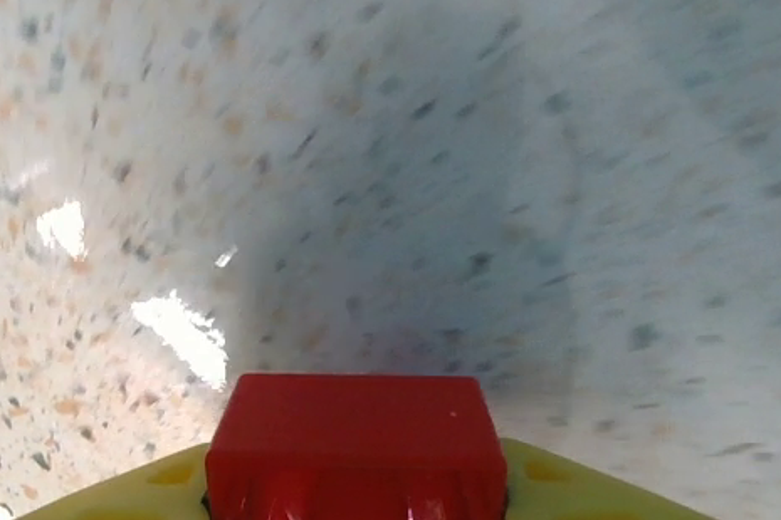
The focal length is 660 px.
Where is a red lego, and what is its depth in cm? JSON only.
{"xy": [358, 487], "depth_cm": 6.9}
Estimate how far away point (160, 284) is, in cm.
10.8
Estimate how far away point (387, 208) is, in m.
0.102
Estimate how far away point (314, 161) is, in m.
0.101
